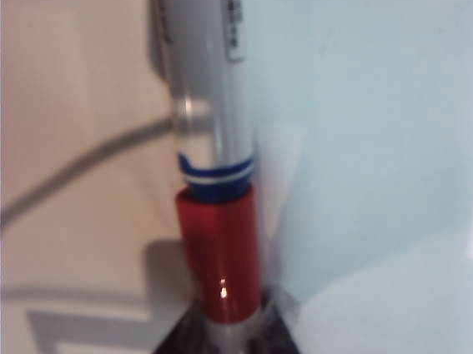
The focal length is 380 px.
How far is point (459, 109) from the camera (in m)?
0.076
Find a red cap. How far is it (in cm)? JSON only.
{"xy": [218, 231], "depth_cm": 7.7}
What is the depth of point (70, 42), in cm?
7.9
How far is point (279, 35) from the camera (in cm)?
7.4
